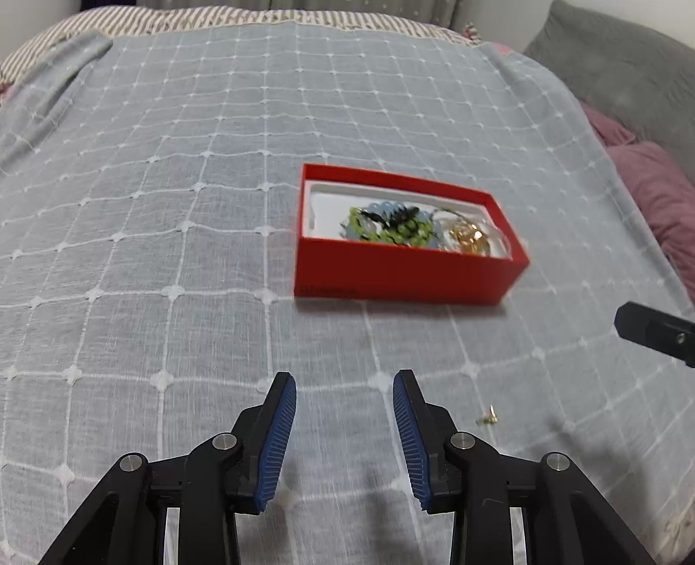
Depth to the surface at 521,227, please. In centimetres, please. 35.7 cm
